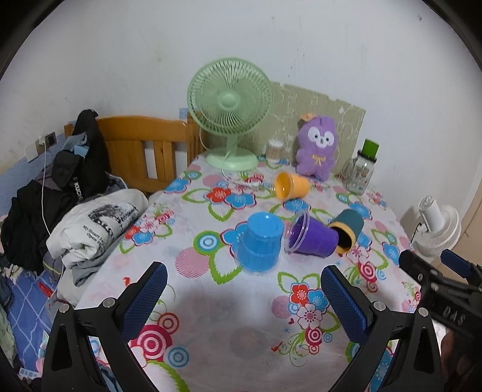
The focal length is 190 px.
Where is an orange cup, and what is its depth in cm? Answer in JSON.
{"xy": [288, 185], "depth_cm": 44.3}
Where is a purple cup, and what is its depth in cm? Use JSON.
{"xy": [307, 236], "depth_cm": 28.6}
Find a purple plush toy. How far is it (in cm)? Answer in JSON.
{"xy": [317, 136], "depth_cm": 53.4}
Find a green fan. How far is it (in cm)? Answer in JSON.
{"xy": [230, 94], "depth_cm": 37.9}
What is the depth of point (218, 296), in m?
0.245
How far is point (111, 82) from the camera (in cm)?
53.5
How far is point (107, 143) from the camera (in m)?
0.698
